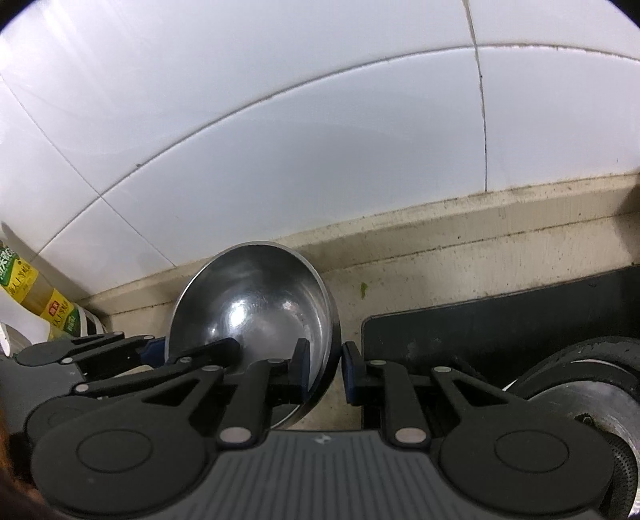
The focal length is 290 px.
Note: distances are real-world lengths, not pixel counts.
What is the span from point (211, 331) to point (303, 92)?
0.164 meters

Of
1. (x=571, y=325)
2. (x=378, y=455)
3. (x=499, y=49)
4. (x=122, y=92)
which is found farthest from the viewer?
(x=571, y=325)

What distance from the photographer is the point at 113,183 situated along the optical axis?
0.214 meters

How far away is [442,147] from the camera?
0.616ft

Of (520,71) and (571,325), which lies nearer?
(520,71)

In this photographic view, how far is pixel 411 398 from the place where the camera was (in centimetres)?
7.2

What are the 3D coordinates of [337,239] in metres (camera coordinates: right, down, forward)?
(0.013, -0.032, 0.255)

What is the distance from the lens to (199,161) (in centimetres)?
20.4

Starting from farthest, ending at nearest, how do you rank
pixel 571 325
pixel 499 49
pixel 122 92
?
1. pixel 571 325
2. pixel 122 92
3. pixel 499 49

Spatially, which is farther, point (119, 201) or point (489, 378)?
point (119, 201)

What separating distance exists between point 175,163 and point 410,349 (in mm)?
234

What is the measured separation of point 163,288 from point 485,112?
0.380 metres

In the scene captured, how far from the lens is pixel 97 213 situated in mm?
243

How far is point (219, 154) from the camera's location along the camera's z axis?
19.9 centimetres

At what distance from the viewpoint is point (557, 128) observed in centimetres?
15.3

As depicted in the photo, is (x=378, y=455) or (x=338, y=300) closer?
(x=378, y=455)

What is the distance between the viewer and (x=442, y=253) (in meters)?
0.252

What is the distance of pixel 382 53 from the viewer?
0.447 feet

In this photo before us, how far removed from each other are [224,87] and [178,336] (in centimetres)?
16.2

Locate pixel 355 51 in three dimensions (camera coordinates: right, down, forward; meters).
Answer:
(0.019, -0.131, 0.136)

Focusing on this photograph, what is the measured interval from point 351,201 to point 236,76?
13.3 centimetres

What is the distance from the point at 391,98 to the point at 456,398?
172mm

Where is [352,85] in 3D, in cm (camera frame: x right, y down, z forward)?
(1.8, -11.8, 15.6)
